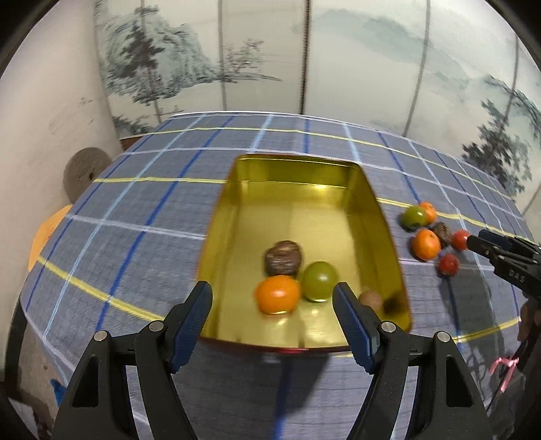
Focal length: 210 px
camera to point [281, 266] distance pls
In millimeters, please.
190 mm
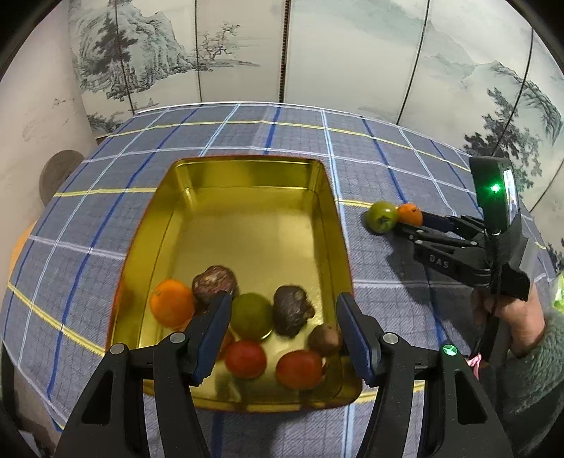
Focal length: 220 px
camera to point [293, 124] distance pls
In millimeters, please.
390 mm
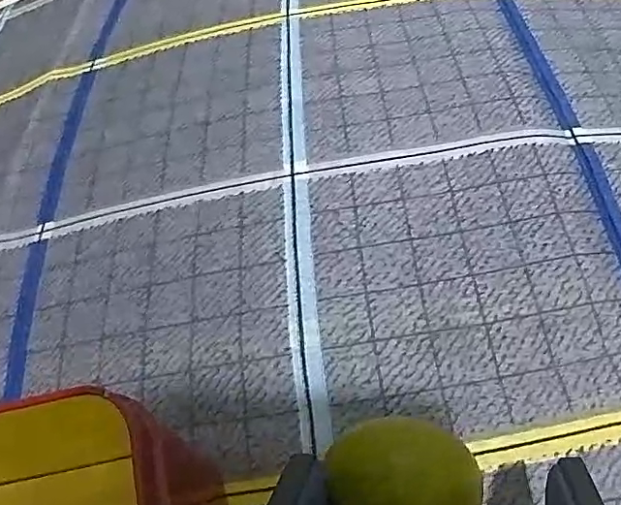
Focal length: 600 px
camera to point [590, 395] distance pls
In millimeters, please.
143 mm
